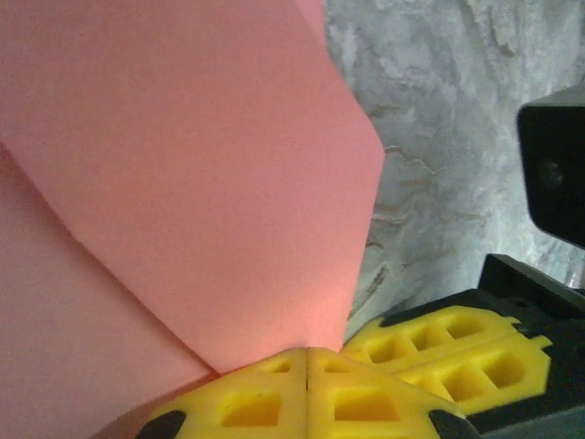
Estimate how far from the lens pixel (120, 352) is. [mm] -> Roughly 66mm from the viewpoint.
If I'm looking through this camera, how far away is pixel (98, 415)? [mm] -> 65mm from the camera.
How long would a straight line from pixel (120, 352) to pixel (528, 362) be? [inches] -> approx 3.6in
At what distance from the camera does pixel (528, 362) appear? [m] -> 0.093m or so.
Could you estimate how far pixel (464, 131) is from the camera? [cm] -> Its depth is about 15.1cm.
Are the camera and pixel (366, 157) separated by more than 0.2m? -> no
